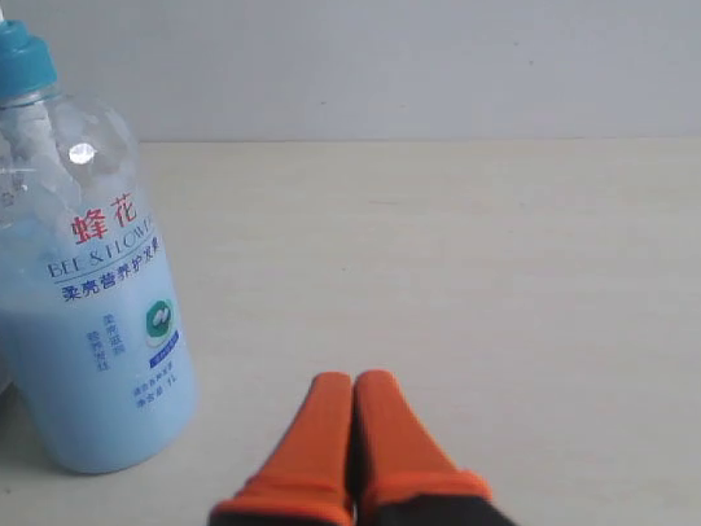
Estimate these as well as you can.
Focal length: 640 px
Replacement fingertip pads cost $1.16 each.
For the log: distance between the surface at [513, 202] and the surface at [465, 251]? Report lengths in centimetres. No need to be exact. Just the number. 10
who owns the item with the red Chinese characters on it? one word Unknown
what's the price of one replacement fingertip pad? One replacement fingertip pad costs $1.16.
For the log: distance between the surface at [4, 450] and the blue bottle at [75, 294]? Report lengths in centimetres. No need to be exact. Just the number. 14
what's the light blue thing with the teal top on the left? It's a bottle of Bee & Flower hair conditioner.
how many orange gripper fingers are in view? Two fingers
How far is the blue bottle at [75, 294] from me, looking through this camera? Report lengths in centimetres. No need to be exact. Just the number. 29
